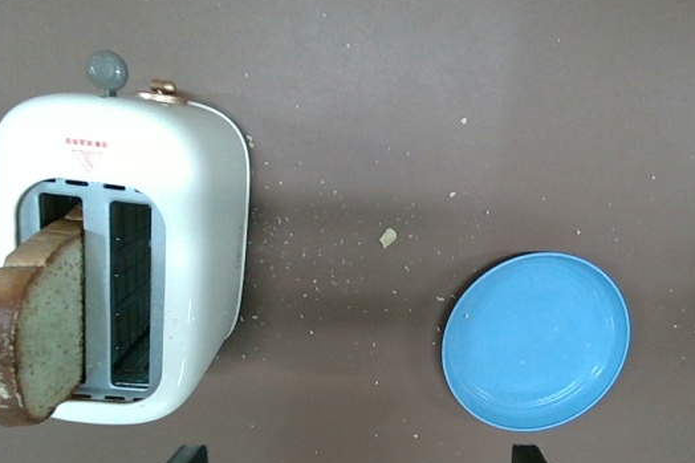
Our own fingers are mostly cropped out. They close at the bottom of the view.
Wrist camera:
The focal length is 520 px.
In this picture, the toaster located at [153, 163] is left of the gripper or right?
left
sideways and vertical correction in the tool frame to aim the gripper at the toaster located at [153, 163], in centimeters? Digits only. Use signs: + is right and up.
(-13.7, 10.9)
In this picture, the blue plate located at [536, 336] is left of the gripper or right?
right
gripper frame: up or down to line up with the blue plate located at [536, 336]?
down
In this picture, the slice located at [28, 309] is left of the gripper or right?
left
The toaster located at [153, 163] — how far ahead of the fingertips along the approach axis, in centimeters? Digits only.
15.7
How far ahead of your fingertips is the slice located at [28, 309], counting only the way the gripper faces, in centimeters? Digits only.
10.7
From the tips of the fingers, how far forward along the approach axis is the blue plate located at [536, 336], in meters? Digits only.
0.374
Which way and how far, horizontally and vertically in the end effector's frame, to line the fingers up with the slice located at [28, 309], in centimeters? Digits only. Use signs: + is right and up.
(-18.3, 2.8)
